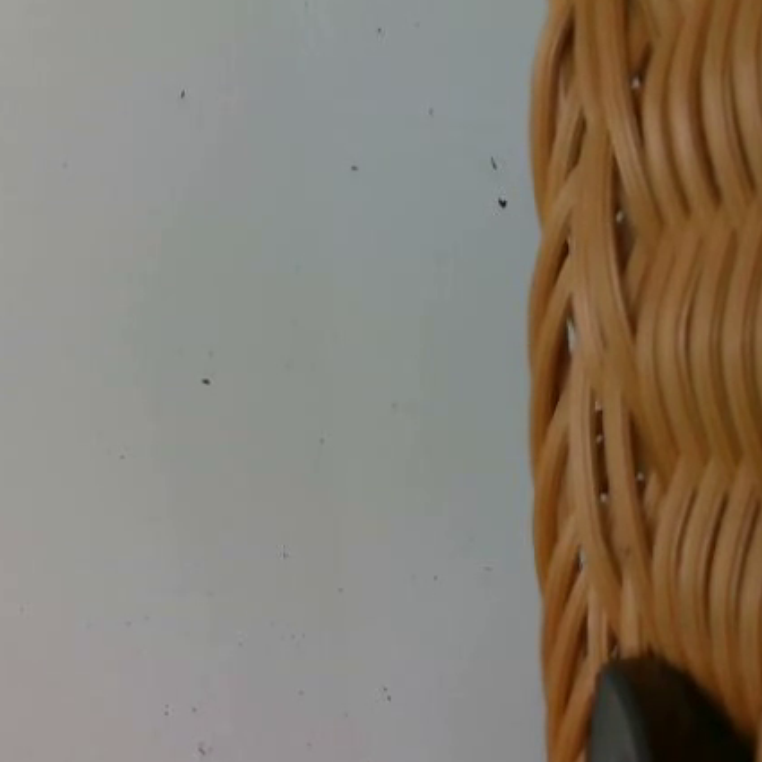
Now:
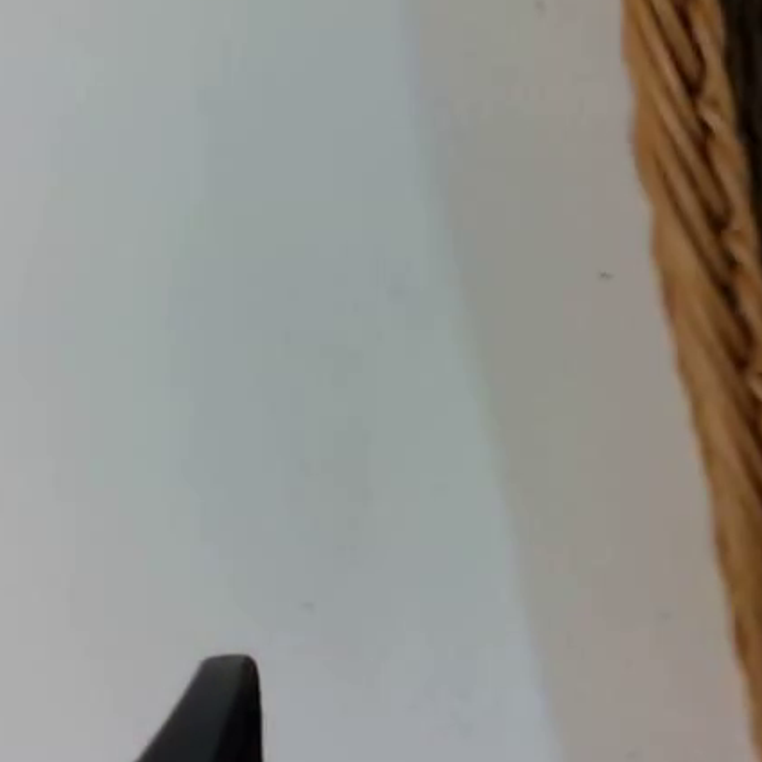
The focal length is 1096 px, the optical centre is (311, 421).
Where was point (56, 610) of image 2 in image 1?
out of view
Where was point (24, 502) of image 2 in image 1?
out of view
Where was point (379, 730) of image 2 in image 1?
out of view
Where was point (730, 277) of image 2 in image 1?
moved
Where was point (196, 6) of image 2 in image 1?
out of view
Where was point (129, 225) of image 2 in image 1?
out of view
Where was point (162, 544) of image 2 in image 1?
out of view
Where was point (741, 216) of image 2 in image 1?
moved
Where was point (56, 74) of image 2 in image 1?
out of view
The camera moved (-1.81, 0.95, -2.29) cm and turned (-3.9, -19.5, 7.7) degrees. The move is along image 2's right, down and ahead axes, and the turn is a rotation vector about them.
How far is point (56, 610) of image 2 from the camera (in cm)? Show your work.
Same point in image 1: out of view, so can't triangulate
Estimated depth ≈ 25.1 cm
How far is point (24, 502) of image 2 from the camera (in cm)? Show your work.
Same point in image 1: out of view, so can't triangulate
Estimated depth ≈ 25.0 cm
